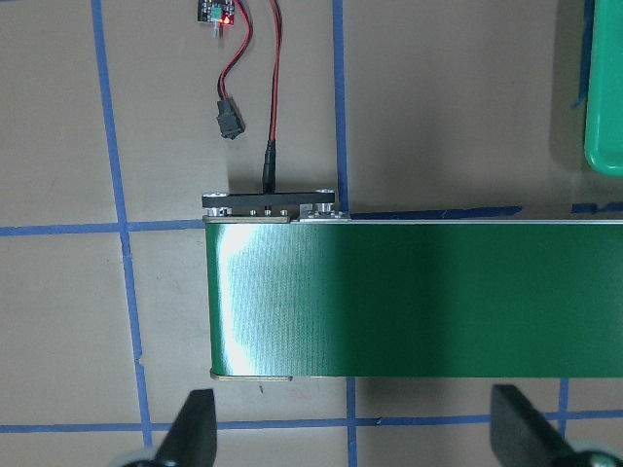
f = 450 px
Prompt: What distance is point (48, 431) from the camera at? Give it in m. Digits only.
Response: 0.537

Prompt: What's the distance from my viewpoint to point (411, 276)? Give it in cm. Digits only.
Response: 41.6

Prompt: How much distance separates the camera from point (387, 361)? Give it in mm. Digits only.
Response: 429

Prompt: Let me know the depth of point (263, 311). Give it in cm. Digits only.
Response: 42.6

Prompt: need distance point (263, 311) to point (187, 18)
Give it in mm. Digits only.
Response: 300

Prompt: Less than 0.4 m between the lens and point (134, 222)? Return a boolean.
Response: false

